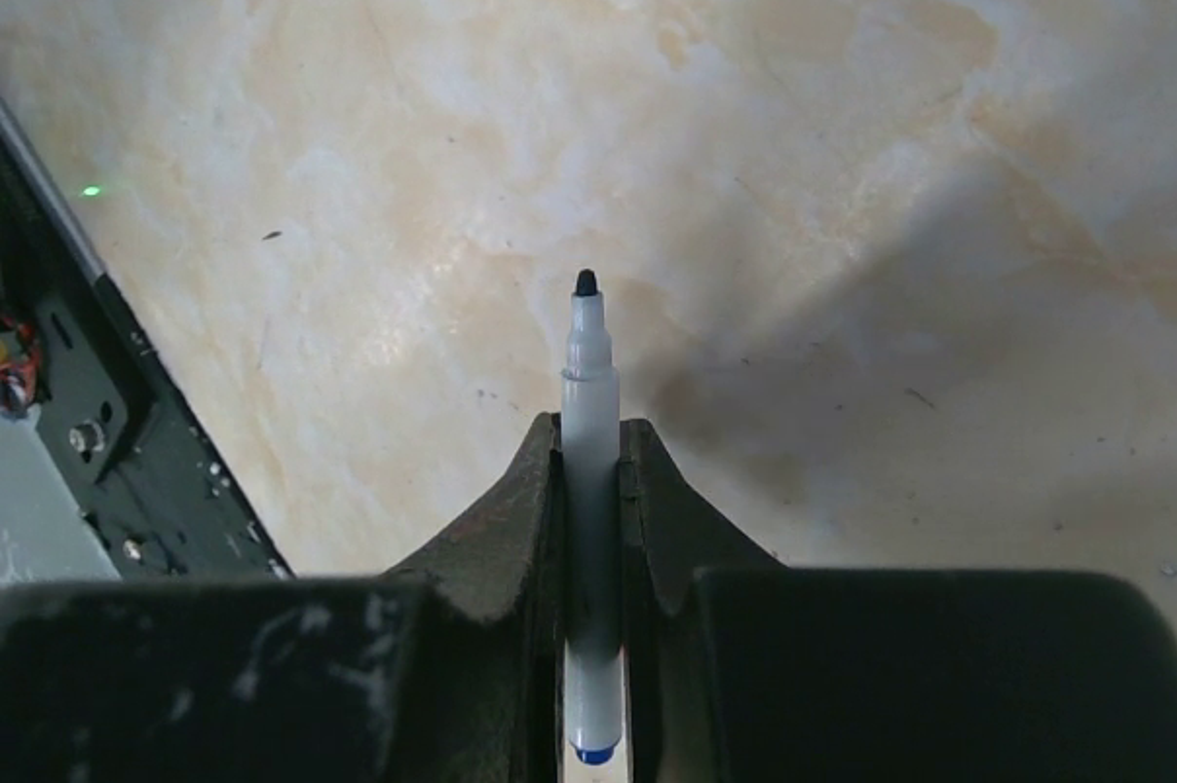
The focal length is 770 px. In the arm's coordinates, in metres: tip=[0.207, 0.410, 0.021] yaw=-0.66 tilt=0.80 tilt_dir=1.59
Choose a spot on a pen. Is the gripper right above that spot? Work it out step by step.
Pen: at (589, 376)
Where the gripper would land: (630, 411)
Offset right in the picture ≈ 0.015 m, after correcting for the viewing angle (in raw pixels, the point is left of the landing spot)
Offset up in the picture ≈ 0.022 m
Picture right, in the arm's axes = (cos(yaw), sin(yaw)) = (cos(-0.66), sin(-0.66)) = (0.790, -0.613)
Picture up, in the arm's axes = (-sin(yaw), cos(yaw)) = (0.613, 0.790)
Move = offset right × picture right + offset up × picture up = 0.015 × (0.790, -0.613) + 0.022 × (0.613, 0.790) = (0.025, 0.008) m
Goal = tip + move = (0.207, 0.410) + (0.025, 0.008) = (0.232, 0.418) m
Length of the move = √(0.025² + 0.008²) = 0.026 m
Lined up (within 0.02 m)? 0.026 ≥ 0.02, so no
